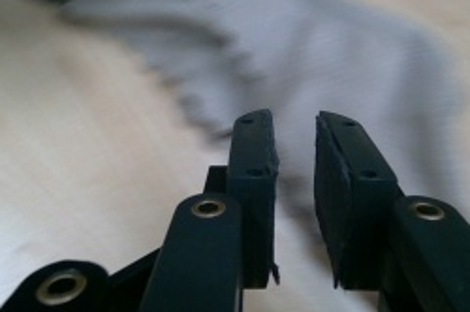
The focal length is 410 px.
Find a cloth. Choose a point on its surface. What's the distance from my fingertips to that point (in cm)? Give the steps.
Where the fingertips would meet: pixel (292, 157), depth ≈ 11.2 cm
Cloth: pixel (260, 44), depth ≈ 19.3 cm
Ahead = object depth − fingertip depth = 19.3 − 11.2 = 8.1 cm
Right of the fingertips ≈ -0.9 cm
Down from the fingertips ≈ -4.9 cm
Distance = √(ahead² + right² + down²) = √(8.1² + (-0.9)² + (-4.9)²) = 9.5 cm
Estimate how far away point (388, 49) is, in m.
0.201
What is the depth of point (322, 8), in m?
0.211
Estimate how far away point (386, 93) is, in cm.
19.0
